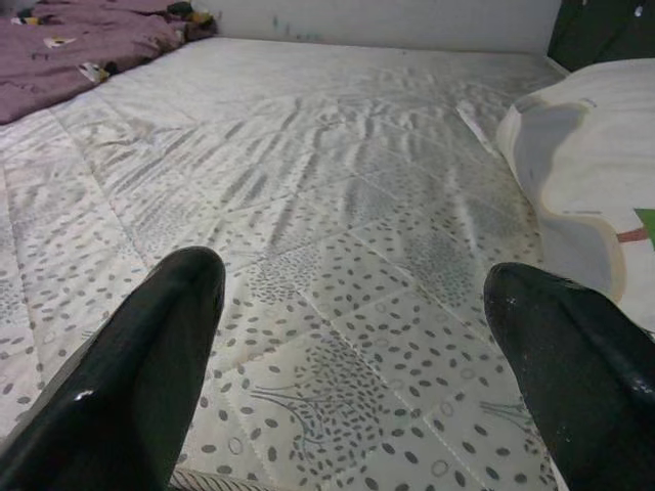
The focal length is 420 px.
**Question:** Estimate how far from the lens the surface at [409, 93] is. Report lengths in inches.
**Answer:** 36.8

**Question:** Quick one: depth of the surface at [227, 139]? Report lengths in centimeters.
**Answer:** 68.1

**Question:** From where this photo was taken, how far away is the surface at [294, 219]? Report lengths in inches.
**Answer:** 19.1

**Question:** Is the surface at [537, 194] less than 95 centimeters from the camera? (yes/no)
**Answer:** yes

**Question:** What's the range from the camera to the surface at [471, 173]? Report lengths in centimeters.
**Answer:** 61.5

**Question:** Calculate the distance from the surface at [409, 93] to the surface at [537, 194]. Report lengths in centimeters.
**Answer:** 59.2

